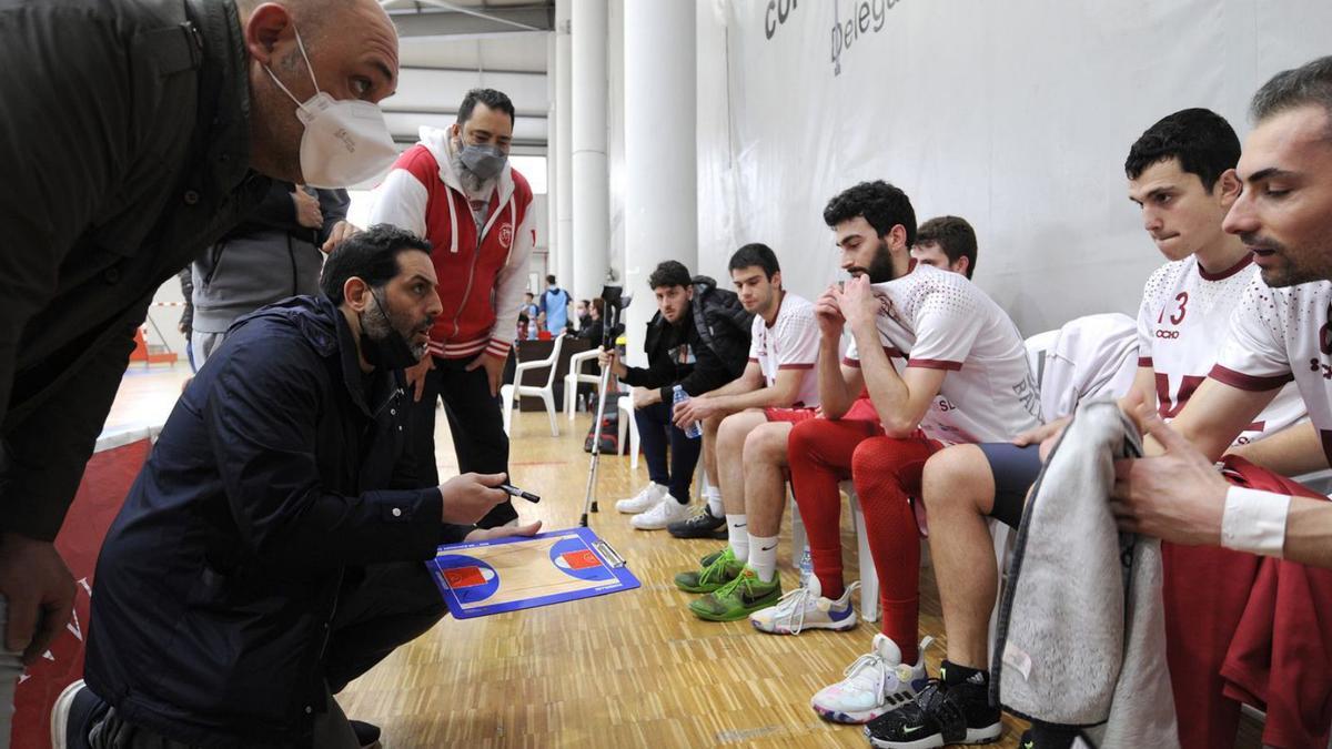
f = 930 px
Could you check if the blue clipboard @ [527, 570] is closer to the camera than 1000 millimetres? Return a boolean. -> false
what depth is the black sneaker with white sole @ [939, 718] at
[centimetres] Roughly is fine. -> around 171 centimetres
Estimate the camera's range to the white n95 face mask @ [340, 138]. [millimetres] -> around 1104 millimetres
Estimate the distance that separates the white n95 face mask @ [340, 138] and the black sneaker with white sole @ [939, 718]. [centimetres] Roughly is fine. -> around 141 centimetres
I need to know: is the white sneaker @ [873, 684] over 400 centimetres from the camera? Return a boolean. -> false
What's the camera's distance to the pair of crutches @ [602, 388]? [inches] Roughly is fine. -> around 154 inches
